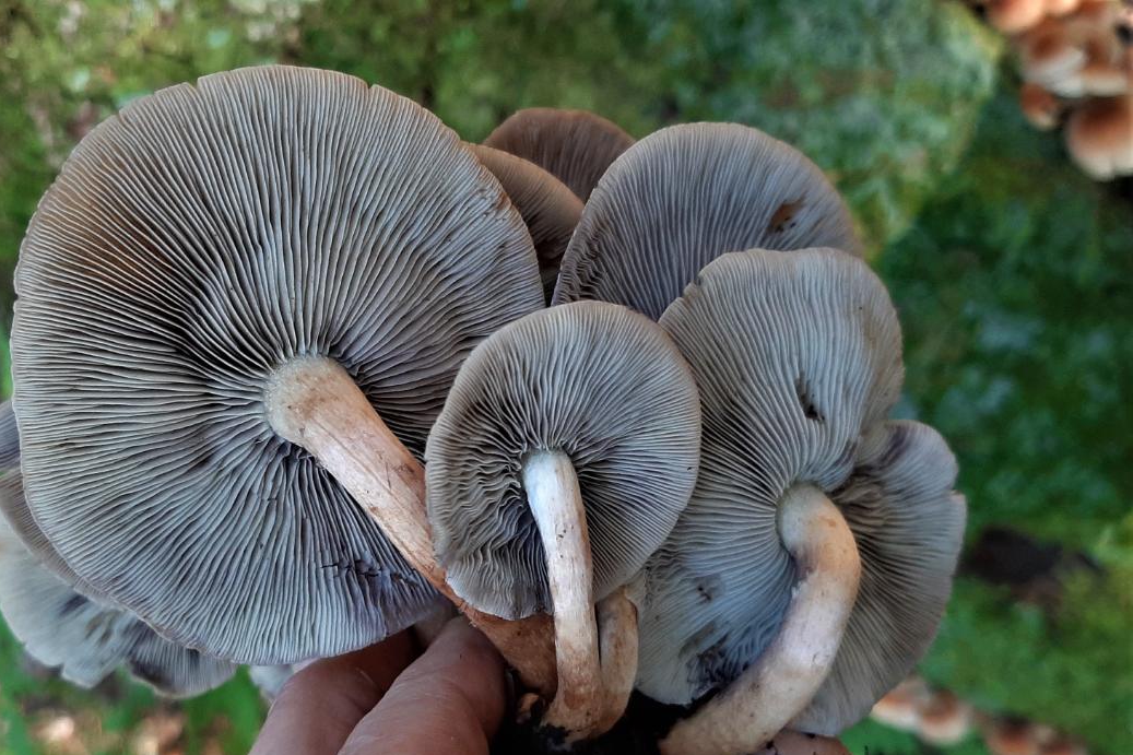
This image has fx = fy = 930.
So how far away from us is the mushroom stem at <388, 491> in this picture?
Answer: The camera is 0.124m from the mushroom stem at <388, 491>.
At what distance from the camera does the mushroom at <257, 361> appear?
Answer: The mushroom at <257, 361> sits about 0.128m away.
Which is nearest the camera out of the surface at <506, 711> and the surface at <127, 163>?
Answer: The surface at <127, 163> is the nearer one.
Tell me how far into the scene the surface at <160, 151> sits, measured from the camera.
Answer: About 0.109m from the camera.
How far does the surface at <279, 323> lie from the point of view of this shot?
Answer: The camera is 0.125m from the surface at <279, 323>.
